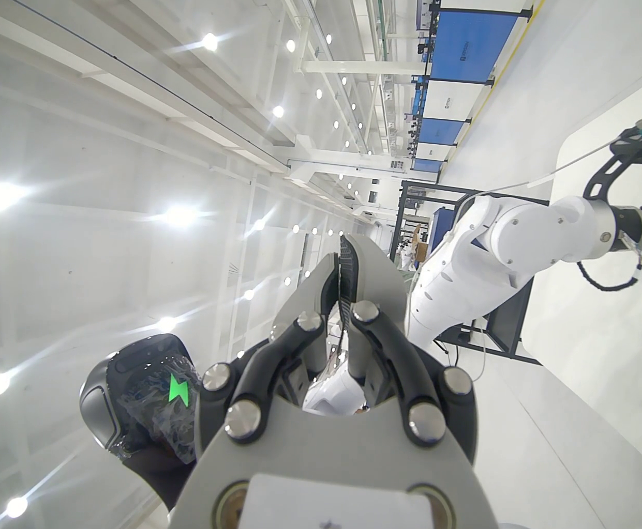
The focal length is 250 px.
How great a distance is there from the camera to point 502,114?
10.148ft

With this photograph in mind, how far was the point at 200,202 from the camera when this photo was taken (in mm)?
3796

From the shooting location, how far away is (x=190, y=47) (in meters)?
2.864

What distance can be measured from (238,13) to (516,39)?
377.9cm

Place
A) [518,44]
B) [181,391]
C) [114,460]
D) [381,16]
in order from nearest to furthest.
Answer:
[181,391] → [518,44] → [114,460] → [381,16]

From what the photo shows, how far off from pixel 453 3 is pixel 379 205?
4.003 meters

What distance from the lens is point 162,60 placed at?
2.856 meters

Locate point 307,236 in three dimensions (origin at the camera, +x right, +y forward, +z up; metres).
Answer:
(-0.298, 6.563, 0.750)

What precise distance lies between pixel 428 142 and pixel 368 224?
2.521m

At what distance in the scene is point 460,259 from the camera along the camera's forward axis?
31.8cm

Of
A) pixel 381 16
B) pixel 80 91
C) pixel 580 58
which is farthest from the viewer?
pixel 381 16

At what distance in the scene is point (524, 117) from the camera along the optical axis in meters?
2.390

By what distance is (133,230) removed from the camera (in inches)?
120.42

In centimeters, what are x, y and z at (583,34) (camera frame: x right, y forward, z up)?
(193.7, 144.3, 169.6)

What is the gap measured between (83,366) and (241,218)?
9.883 feet

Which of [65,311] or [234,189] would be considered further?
[234,189]

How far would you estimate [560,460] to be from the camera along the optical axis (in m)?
1.148

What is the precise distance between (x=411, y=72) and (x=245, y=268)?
461.3cm

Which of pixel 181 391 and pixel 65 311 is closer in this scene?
pixel 181 391

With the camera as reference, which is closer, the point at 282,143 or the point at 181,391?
the point at 181,391

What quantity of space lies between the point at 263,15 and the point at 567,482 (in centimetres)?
583.7

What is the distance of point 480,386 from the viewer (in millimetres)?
2385

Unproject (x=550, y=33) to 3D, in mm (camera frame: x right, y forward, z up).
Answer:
(2183, 1945, 2198)
